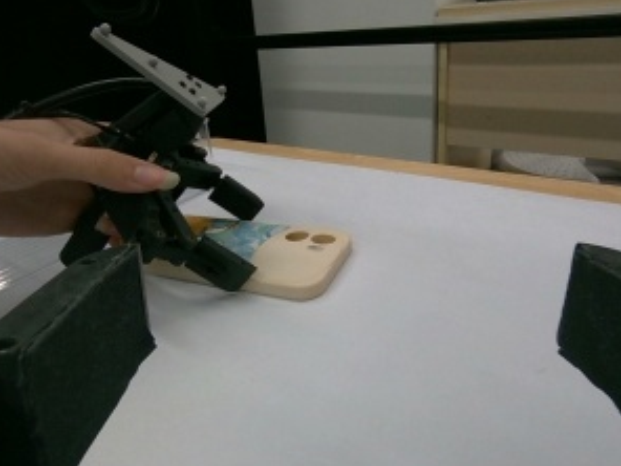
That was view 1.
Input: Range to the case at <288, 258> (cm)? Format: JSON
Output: {"value_cm": 32}
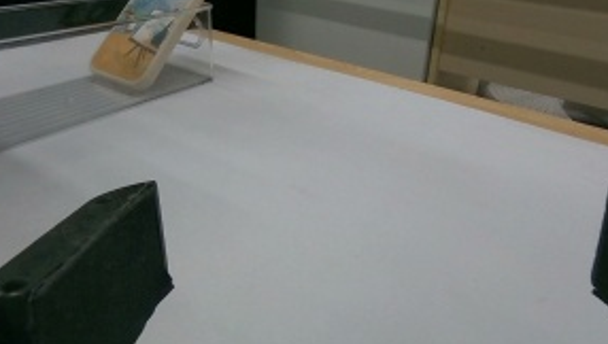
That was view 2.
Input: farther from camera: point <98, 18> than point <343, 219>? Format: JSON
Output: {"value": true}
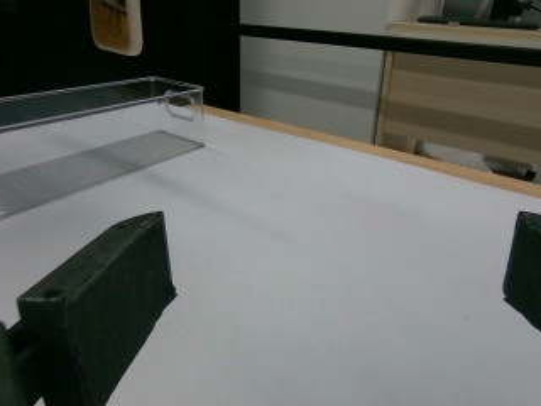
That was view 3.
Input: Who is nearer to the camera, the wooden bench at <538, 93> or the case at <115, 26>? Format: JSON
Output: {"value": "case"}
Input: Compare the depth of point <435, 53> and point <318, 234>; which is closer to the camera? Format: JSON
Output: {"value": "point <318, 234>"}
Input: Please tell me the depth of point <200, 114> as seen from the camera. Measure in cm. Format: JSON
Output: {"value_cm": 46}
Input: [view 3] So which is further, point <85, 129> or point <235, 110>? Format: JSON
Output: {"value": "point <235, 110>"}
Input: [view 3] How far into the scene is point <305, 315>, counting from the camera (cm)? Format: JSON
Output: {"value_cm": 22}
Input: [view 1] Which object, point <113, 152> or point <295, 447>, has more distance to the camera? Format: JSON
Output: {"value": "point <113, 152>"}
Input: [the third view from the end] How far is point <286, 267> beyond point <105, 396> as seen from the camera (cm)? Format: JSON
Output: {"value_cm": 23}
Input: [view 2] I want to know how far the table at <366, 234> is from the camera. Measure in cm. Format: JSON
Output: {"value_cm": 26}
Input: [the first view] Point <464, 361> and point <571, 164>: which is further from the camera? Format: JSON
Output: {"value": "point <571, 164>"}
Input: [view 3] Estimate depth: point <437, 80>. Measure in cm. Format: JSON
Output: {"value_cm": 132}
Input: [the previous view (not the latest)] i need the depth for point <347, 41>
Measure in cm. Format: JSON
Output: {"value_cm": 165}
